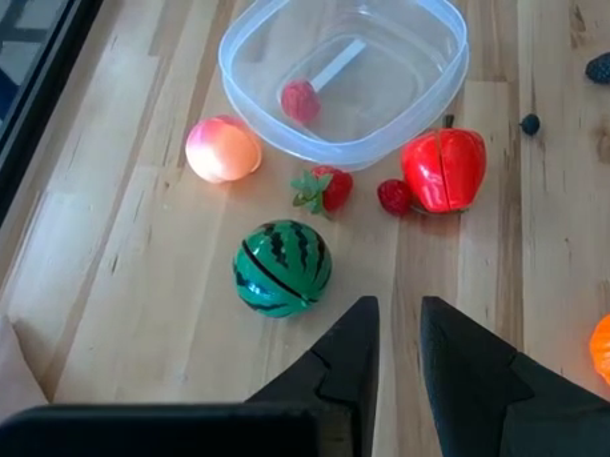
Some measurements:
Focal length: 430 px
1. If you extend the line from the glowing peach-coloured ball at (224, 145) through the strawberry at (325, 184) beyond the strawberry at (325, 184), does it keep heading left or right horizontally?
right
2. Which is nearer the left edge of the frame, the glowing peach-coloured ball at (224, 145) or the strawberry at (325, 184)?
the glowing peach-coloured ball
